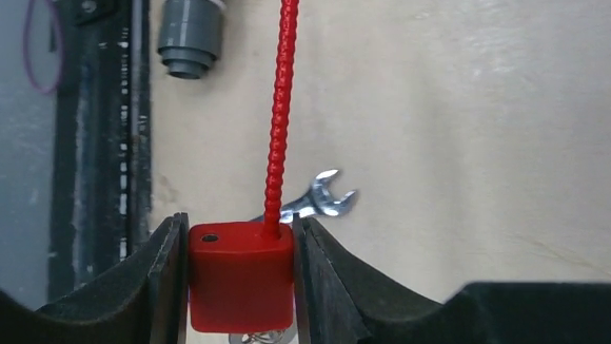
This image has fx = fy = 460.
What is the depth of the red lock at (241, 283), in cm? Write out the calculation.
True span: about 3.2 cm
Endpoints: (241, 223), (241, 332)
Span in pixels = 332 - 223 = 109 px
Distance = focal length * true span / span in pixels = 460 * 3.2 / 109 = 13.5 cm
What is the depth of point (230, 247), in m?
0.14
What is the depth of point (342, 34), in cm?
35.1
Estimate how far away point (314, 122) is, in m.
0.35
